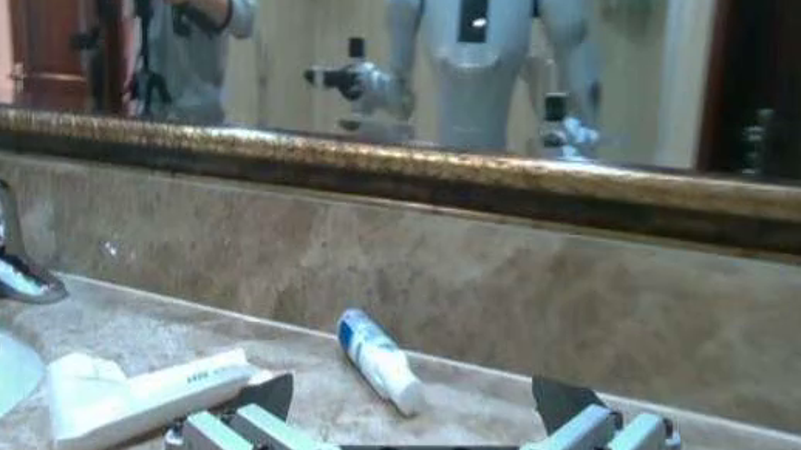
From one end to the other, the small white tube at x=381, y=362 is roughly 12.8 centimeters.
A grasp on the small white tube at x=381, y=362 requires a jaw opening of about 4.2 centimeters.
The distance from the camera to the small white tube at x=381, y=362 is 48.7 centimeters.
